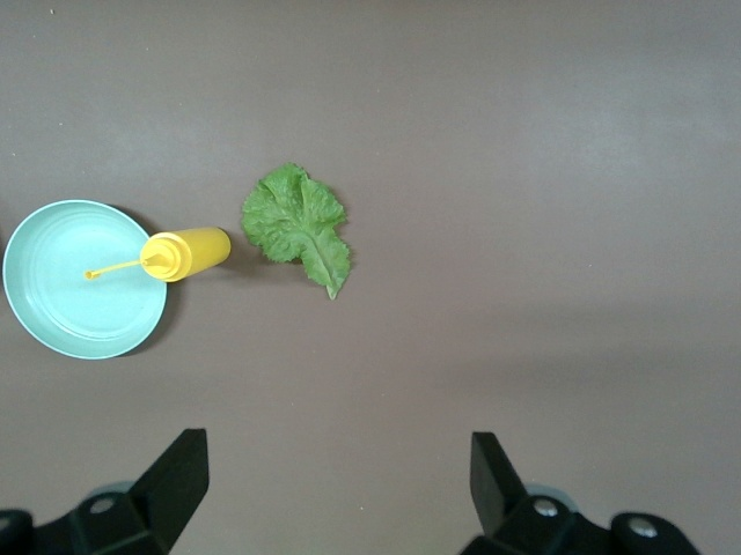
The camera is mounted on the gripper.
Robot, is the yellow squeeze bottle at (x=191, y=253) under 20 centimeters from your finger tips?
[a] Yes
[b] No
[b] No
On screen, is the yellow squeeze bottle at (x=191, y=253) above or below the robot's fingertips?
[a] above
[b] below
[a] above
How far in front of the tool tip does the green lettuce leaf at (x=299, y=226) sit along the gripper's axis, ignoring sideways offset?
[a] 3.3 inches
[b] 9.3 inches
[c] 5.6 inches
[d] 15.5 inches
[d] 15.5 inches
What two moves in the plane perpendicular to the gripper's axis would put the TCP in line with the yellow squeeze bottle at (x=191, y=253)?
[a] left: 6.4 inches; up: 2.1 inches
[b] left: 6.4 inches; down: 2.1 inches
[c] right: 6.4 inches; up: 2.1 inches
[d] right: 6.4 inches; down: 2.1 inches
[a] left: 6.4 inches; up: 2.1 inches
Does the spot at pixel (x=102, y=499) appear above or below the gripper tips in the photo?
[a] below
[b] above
[a] below
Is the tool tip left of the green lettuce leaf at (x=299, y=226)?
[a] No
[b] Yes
[a] No
